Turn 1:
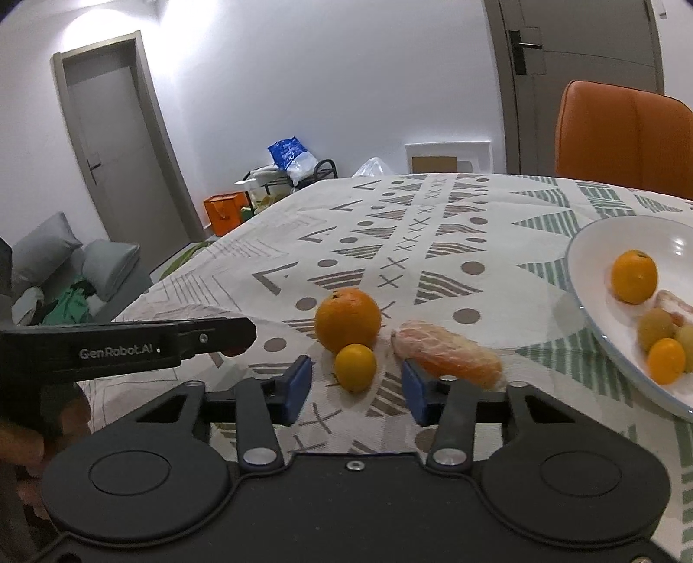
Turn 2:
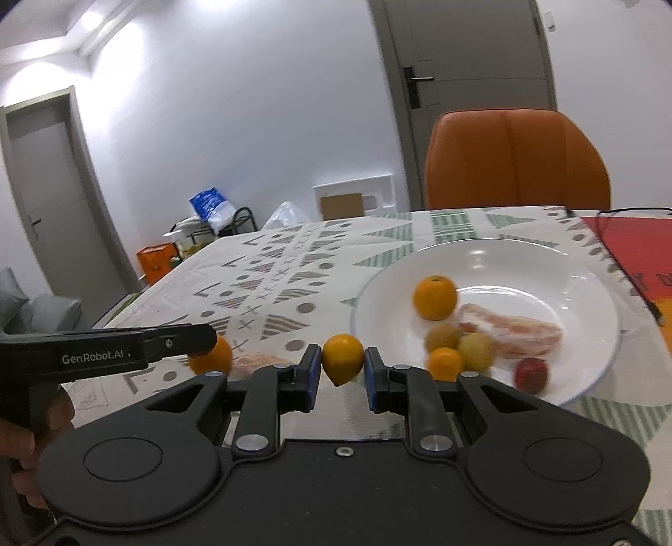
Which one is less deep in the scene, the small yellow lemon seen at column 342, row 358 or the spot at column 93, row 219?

The nearer one is the small yellow lemon seen at column 342, row 358.

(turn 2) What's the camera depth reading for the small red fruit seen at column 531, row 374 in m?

The camera is 0.162 metres from the small red fruit seen at column 531, row 374.

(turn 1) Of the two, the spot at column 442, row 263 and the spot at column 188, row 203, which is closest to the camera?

The spot at column 442, row 263.

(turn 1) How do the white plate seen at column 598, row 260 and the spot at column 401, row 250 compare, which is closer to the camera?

The white plate seen at column 598, row 260, I think.

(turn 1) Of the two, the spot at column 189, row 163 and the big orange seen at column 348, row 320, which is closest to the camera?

Looks like the big orange seen at column 348, row 320.

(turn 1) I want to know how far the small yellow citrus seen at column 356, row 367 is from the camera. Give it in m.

The small yellow citrus seen at column 356, row 367 sits about 0.172 metres away.

